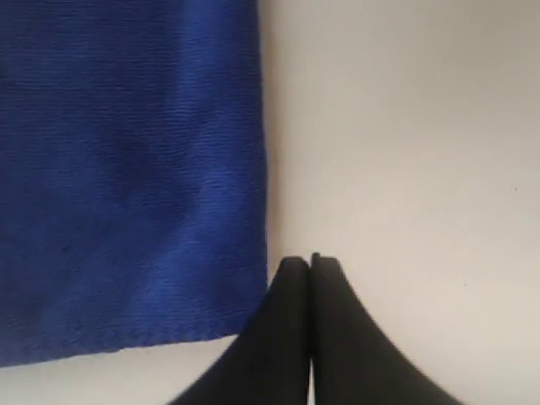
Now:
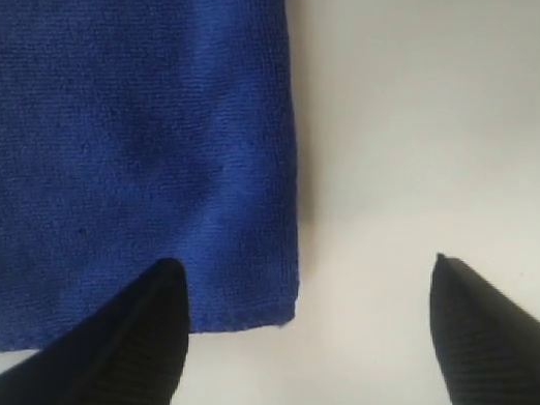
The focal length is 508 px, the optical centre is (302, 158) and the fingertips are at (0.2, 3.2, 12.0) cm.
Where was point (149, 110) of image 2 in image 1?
[136, 137]
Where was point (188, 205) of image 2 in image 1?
[168, 223]
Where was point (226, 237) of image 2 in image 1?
[201, 252]
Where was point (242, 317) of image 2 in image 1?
[216, 326]
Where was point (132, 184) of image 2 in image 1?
[117, 204]
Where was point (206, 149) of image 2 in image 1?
[186, 172]
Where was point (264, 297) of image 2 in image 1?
[236, 306]
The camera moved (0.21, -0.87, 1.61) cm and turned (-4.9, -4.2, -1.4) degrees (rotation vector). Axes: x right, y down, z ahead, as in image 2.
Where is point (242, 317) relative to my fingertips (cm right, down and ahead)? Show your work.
Match in image 1: (216, 326)
Lens distortion: small
With the camera's turn undone = (216, 326) rotated by (4.9, 4.2, 1.4) degrees = (252, 276)
Shift in y = 276 − 317 = -41 px
Pixels from centre = 276 − 158 = 118 px
Depth = (focal length × move down − pixels from centre × move ahead) ÷ shift = (508 × (-0.87) − 118 × 1.61) ÷ (-41) = (-441.96 − 189.98) ÷ (-41) = -631.94 ÷ (-41) = 15.4 cm
Right of the camera = (x − centre x) × depth ÷ focal length = (242 − 302) × 15.4 ÷ 508 = -1.8 cm
Down from the camera = (y − centre y) × depth ÷ focal length = (317 − 158) × 15.4 ÷ 508 = 4.8 cm
Offset = (right, down, depth) − fingertips = (-1.8, 4.8, 15.4) − (0.2, 3.2, 12.0) = (-2.0, 1.6, 3.4) cm
Between the fingers? no
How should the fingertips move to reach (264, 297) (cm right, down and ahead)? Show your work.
Match in image 1: (236, 306)
Lens distortion: small
With the camera's turn undone = (236, 306) rotated by (4.9, 4.2, 1.4) degrees = (272, 258)
Shift in y = 258 − 297 = -39 px
Pixels from centre = 258 − 158 = 100 px
Depth = (focal length × move down − pixels from centre × move ahead) ÷ shift = (508 × (-0.87) − 100 × 1.61) ÷ (-39) = (-441.96 − 161) ÷ (-39) = -602.96 ÷ (-39) = 15.5 cm
Right of the camera = (x − centre x) × depth ÷ focal length = (264 − 302) × 15.5 ÷ 508 = -1.2 cm
Down from the camera = (y − centre y) × depth ÷ focal length = (297 − 158) × 15.5 ÷ 508 = 4.2 cm
Offset = (right, down, depth) − fingertips = (-1.2, 4.2, 15.5) − (0.2, 3.2, 12.0) = (-1.4, 1.0, 3.5) cm
Between the fingers? no
